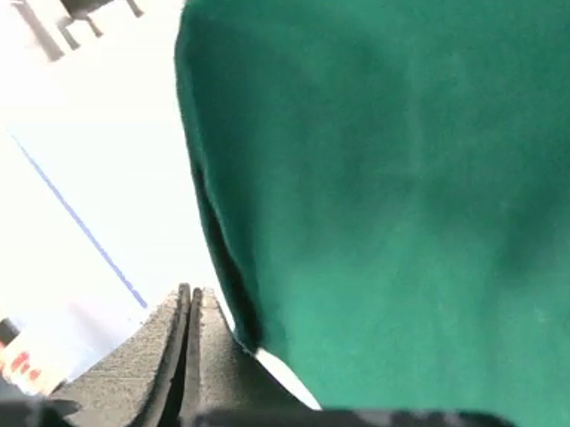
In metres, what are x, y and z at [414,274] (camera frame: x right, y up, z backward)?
(0.038, -0.018, -0.177)

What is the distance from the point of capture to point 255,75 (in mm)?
154

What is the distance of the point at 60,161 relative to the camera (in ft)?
0.923

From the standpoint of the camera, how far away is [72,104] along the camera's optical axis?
238 millimetres

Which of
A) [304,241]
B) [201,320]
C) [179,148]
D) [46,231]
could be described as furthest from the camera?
[46,231]

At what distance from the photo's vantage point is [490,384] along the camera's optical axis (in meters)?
0.185

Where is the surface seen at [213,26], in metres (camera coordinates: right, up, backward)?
(-0.018, 0.046, -0.145)

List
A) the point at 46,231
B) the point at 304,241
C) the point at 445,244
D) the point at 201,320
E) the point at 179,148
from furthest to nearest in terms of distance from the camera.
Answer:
the point at 46,231
the point at 179,148
the point at 304,241
the point at 445,244
the point at 201,320

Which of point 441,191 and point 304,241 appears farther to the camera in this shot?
point 304,241

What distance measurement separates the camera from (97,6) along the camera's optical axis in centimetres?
19.1

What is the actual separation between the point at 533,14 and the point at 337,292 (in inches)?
4.25

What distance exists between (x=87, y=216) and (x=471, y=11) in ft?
0.786

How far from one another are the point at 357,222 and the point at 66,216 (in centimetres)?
21.1

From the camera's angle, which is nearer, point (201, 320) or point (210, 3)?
point (201, 320)

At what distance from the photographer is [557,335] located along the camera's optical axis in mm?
159

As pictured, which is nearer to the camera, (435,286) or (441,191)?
(441,191)

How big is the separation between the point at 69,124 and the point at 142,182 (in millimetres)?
42

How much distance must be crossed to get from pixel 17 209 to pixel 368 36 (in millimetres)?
308

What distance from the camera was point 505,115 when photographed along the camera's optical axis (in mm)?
132

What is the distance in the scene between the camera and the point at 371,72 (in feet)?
0.465

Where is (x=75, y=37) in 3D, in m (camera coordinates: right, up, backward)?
(-0.076, 0.064, -0.207)

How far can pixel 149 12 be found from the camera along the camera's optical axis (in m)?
0.179
